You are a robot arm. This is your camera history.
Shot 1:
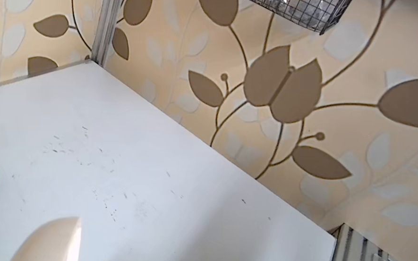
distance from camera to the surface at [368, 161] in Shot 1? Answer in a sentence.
It's roughly 28.7 inches from the lens.
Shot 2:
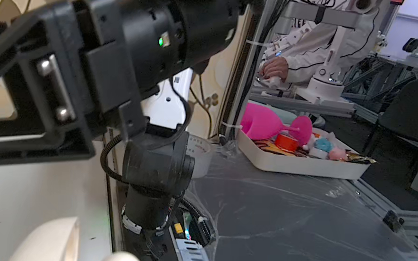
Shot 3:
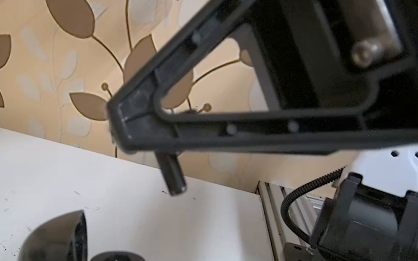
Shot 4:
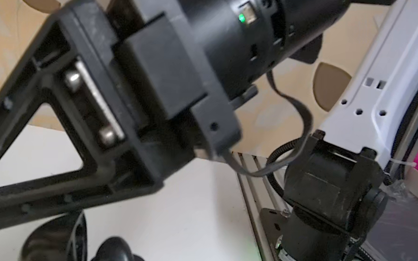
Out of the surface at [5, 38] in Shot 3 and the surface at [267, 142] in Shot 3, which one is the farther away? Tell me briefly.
The surface at [5, 38] in Shot 3, by depth.
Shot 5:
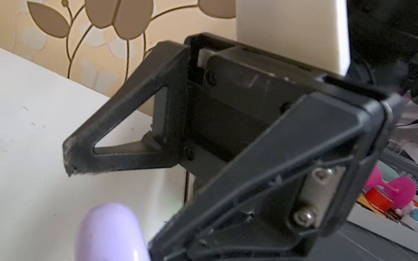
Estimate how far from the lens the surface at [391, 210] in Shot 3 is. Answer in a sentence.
The surface at [391, 210] in Shot 3 sits about 14.5 inches away.
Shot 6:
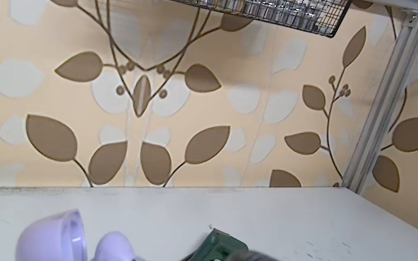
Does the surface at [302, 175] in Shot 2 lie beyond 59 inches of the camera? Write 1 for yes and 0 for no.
0
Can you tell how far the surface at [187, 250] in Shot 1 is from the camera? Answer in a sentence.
That's 20.3 inches.
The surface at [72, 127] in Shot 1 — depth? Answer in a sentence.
The depth is 23.9 inches.
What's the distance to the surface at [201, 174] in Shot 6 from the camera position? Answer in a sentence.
The camera is 28.8 inches from the surface at [201, 174] in Shot 6.
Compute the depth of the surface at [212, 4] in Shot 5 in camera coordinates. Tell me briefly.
Looks like 26.8 inches.
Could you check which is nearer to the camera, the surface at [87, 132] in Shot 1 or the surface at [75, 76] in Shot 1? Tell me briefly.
Closer: the surface at [87, 132] in Shot 1
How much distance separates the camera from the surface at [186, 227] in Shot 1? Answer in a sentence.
I'd estimate 21.7 inches.
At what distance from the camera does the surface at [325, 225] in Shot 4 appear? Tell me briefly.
Roughly 15.7 inches from the viewpoint.
